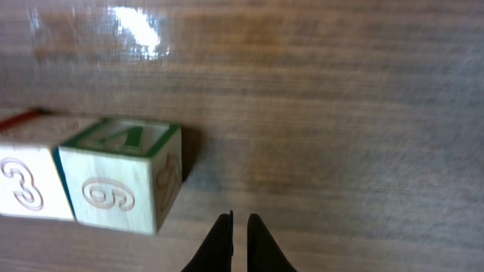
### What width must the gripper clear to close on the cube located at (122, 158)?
3.9 centimetres

